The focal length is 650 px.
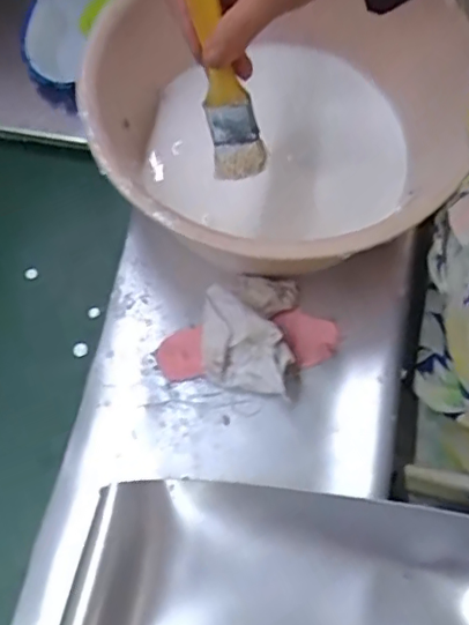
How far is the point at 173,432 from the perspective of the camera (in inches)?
20.93

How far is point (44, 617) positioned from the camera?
485 millimetres

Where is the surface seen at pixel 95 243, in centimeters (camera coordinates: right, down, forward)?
(-13.7, -6.8, 63.8)

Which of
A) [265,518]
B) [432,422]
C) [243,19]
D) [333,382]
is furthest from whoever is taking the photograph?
[432,422]

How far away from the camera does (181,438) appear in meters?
0.529

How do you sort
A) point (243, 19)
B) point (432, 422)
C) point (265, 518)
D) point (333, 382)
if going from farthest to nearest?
1. point (432, 422)
2. point (333, 382)
3. point (265, 518)
4. point (243, 19)

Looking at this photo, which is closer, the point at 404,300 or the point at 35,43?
the point at 404,300

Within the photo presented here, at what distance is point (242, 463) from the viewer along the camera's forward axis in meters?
0.517

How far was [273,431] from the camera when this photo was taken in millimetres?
529

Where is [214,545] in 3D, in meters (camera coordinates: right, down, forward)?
(-0.015, 0.175, 0.492)

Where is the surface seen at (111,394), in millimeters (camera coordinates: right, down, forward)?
(-103, 69, 546)

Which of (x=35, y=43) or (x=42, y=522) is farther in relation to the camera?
(x=35, y=43)

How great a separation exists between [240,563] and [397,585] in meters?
0.113

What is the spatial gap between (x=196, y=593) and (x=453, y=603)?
184mm

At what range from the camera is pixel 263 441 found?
1.725 feet

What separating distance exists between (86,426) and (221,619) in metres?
0.180

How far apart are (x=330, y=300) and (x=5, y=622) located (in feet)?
1.183

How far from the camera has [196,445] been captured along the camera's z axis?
0.527 meters

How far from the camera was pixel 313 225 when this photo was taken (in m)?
0.580

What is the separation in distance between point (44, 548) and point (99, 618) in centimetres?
8.7

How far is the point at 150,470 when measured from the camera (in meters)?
0.519

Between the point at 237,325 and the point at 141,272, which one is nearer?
the point at 237,325

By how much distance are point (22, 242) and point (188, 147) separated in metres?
0.190
